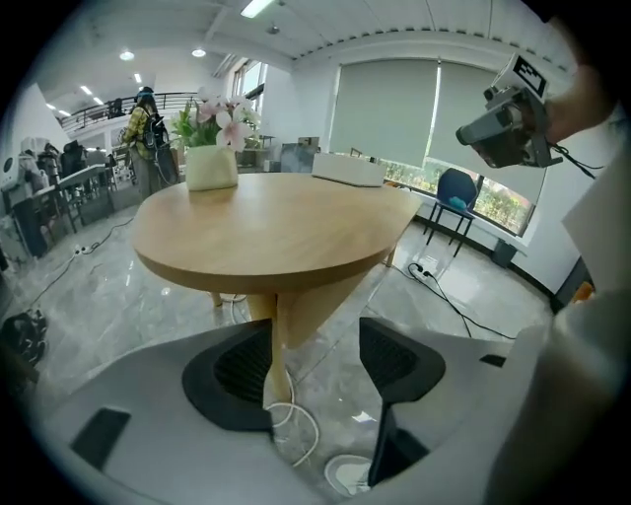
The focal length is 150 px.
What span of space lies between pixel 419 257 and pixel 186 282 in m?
1.341

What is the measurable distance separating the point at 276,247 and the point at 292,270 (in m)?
0.027

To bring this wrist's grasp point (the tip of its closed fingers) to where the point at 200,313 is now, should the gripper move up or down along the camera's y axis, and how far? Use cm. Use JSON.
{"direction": "down", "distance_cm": 19.7}

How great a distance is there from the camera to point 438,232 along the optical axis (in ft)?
5.732

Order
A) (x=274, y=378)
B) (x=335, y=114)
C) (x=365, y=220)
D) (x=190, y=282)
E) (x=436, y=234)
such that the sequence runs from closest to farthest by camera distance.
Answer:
(x=190, y=282), (x=365, y=220), (x=274, y=378), (x=436, y=234), (x=335, y=114)

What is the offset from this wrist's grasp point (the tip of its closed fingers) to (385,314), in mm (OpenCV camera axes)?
(295, 228, 476)

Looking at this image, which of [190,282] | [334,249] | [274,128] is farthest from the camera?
[274,128]

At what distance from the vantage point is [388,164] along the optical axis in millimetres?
2149

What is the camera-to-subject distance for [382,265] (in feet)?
2.967

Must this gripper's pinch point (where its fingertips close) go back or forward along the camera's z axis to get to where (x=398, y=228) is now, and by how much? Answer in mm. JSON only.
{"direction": "forward", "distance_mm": 57}

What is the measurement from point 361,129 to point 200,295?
301.4cm

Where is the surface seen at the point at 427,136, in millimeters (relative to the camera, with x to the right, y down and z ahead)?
(1587, -1617, 1526)

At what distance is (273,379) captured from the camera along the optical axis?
238mm

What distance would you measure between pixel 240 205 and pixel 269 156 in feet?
13.629

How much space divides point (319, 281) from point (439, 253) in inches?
62.12

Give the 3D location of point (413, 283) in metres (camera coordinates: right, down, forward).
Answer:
(0.572, 0.200, 0.777)

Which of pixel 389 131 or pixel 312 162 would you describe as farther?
pixel 312 162

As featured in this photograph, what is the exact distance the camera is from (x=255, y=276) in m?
0.076

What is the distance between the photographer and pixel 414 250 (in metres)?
1.170

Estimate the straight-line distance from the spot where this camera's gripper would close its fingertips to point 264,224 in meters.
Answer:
0.095

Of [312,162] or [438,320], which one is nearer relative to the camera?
[438,320]

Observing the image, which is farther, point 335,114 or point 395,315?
point 335,114

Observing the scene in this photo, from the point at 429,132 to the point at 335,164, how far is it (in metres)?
2.314

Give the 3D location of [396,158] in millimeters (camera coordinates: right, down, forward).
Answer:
(1257, -1426, 1951)

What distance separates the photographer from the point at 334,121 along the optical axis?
2.299 meters

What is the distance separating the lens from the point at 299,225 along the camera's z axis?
0.135m

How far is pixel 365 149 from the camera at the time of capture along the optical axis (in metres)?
2.202
